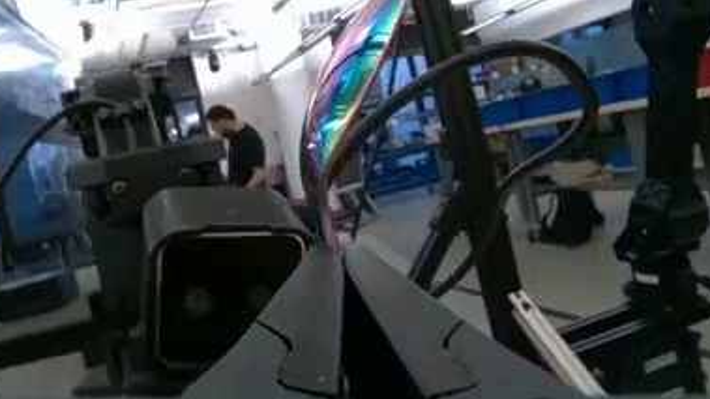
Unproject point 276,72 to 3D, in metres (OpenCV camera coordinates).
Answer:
(-0.716, -1.151, 5.381)

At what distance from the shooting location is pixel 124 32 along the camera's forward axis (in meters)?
4.920

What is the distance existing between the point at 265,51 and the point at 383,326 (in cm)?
546.8

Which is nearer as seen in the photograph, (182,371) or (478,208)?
(182,371)

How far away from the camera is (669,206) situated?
29.33 inches

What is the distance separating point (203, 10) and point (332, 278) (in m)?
5.429

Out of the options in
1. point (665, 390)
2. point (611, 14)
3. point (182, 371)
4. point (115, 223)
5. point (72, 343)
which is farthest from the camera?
point (611, 14)

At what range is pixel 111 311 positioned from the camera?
0.229 meters

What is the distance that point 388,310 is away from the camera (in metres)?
0.081

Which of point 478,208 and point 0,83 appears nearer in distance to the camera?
point 478,208

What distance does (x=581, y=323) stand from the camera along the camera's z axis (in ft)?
2.636

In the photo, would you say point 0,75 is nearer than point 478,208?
No

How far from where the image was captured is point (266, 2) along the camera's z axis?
5222mm

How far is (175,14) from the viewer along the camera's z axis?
4.991 metres

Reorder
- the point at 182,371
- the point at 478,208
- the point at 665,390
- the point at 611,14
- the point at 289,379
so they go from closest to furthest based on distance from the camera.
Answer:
1. the point at 289,379
2. the point at 182,371
3. the point at 478,208
4. the point at 665,390
5. the point at 611,14

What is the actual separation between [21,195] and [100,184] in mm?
798

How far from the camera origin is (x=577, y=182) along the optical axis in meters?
4.359

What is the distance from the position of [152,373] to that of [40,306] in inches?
34.34

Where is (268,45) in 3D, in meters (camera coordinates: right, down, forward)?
(-0.776, -1.376, 5.310)

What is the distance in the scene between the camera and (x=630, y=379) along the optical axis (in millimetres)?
741

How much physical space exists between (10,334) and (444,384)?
3.230ft

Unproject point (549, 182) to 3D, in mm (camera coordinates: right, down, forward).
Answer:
(1397, -132, 4627)

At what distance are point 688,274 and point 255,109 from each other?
15.910 feet
